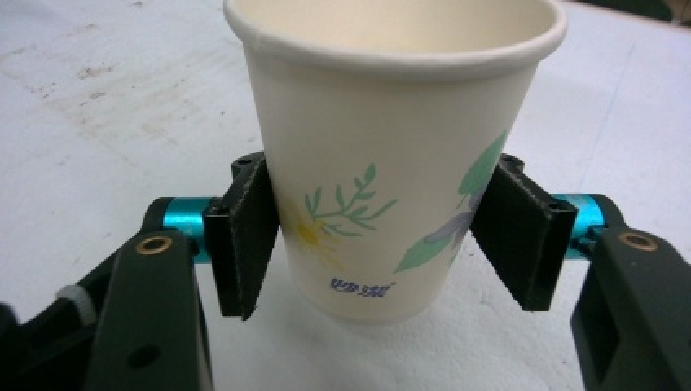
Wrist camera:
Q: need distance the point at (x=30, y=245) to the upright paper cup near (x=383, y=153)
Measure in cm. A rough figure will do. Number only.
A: 17
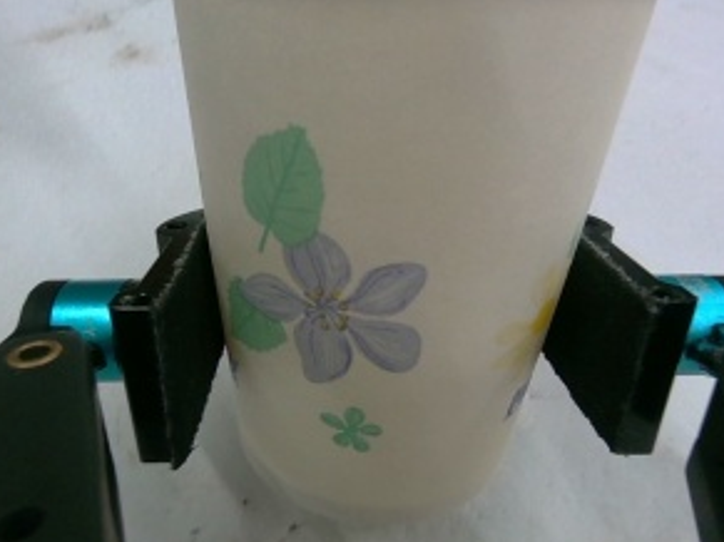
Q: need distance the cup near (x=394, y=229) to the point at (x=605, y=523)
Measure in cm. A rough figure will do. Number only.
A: 9
